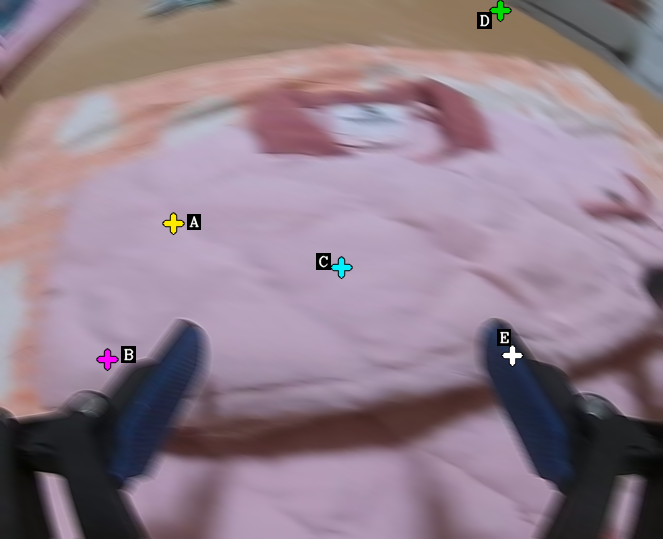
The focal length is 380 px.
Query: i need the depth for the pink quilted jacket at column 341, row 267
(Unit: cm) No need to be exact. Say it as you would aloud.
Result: nineteen centimetres
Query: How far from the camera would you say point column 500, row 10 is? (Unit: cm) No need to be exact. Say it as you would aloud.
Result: eighty-four centimetres
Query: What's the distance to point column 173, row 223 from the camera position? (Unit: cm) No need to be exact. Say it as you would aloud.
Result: twenty-one centimetres
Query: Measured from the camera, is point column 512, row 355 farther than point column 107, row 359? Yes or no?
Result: no
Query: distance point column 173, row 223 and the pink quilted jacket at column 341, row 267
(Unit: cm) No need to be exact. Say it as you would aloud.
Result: ten centimetres
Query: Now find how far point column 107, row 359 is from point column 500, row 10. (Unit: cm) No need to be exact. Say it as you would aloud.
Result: one hundred twenty centimetres
